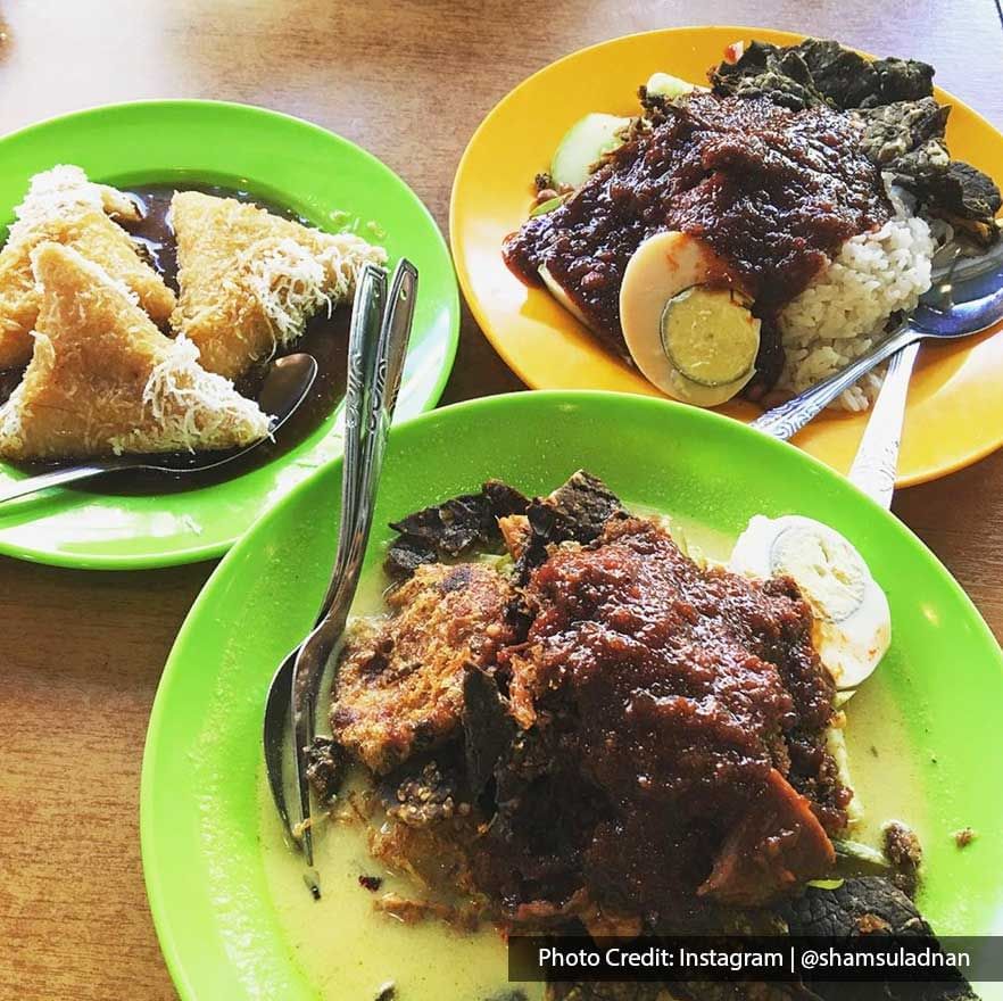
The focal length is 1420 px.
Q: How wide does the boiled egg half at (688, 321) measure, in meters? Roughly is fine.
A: 0.04 m, roughly.
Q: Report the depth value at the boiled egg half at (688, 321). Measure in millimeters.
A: Maybe 424 mm.
